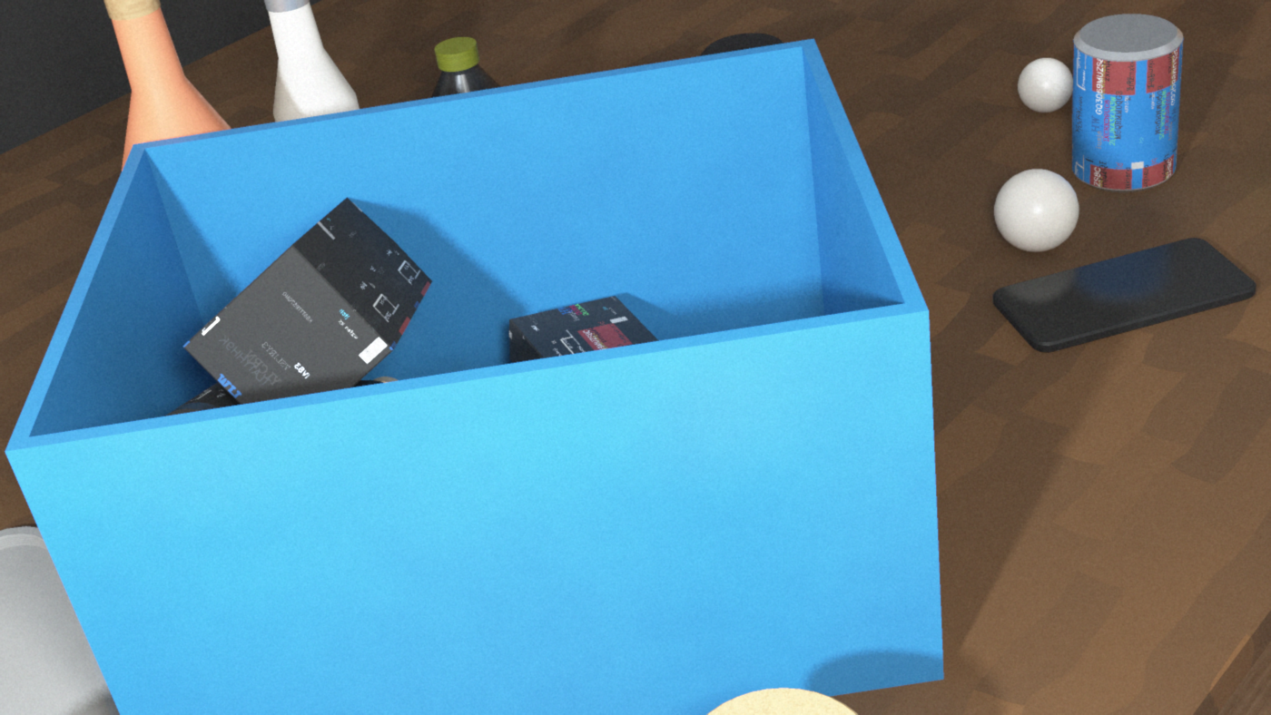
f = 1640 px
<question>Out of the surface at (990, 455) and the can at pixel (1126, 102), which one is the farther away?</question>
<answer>can at pixel (1126, 102)</answer>
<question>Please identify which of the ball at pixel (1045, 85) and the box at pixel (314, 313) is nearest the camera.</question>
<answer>box</answer>
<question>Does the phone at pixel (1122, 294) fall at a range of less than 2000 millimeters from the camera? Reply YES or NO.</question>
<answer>YES</answer>
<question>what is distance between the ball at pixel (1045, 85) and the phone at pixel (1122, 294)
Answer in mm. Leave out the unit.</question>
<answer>274</answer>
